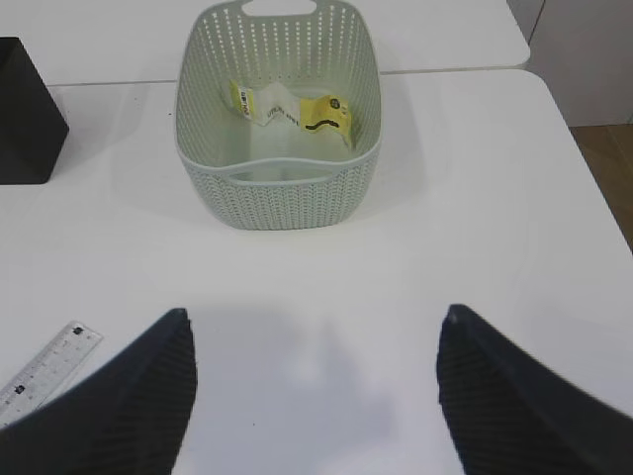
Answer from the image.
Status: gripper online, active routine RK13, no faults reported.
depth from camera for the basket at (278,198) 35.5 centimeters
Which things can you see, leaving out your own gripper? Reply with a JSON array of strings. ["basket", "crumpled yellow and white item", "black box-like object", "pale strip with black square markings", "table"]
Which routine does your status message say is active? RK13
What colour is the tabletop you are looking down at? White
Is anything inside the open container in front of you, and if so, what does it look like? Yes, a crumpled yellow and white item is in the basket.
